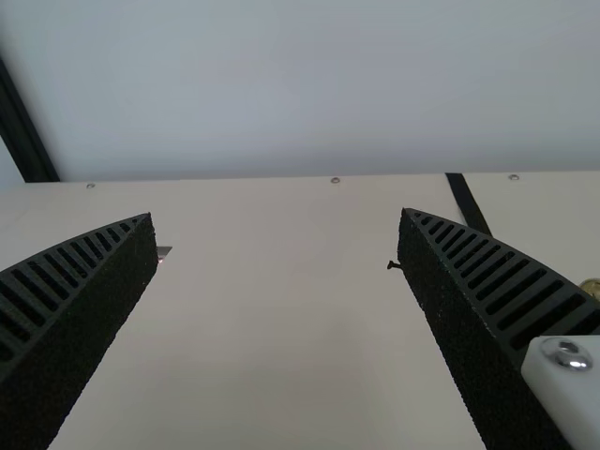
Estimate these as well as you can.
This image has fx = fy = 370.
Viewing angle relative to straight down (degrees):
58°
